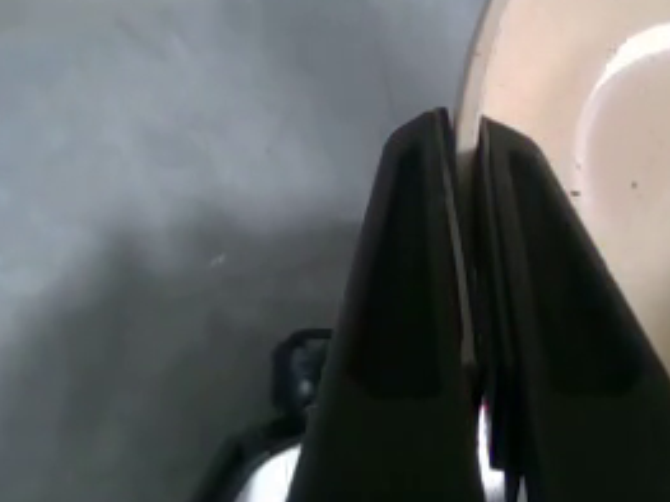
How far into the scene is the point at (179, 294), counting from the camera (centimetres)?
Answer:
70.2 cm, roughly.
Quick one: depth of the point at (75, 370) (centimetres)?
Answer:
Its depth is about 68.6 cm.
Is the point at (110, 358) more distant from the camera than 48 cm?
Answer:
yep
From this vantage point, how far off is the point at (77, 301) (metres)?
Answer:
Approximately 0.680 m.
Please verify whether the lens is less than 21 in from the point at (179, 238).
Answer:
nope
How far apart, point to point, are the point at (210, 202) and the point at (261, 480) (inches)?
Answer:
I get 11.3 in.
